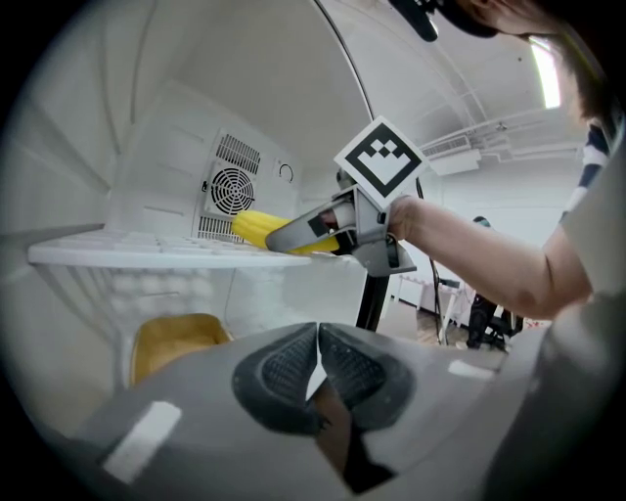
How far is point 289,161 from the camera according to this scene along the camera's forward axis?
12.90 inches

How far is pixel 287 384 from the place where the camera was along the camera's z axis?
67 mm

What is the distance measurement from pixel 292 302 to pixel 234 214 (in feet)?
0.813

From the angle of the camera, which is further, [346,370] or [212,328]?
[212,328]

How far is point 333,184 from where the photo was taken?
1.078 feet

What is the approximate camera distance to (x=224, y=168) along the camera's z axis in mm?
206

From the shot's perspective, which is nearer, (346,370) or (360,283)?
(346,370)

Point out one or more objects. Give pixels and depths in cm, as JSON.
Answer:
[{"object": "yellow corn cob", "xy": [256, 227], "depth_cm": 18.2}]

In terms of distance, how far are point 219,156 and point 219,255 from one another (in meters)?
0.221

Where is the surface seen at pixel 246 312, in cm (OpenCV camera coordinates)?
(-15.4, 13.8, 29.3)

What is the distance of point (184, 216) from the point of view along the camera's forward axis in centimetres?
17.0

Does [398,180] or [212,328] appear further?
[212,328]

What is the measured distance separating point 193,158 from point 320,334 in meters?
0.278

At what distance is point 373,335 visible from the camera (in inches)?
3.15

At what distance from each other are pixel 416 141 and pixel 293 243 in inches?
120.40

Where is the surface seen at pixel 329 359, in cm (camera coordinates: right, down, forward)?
(0.9, 7.9, 9.1)

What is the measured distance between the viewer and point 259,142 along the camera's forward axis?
250 mm

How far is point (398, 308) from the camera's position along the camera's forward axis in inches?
25.45
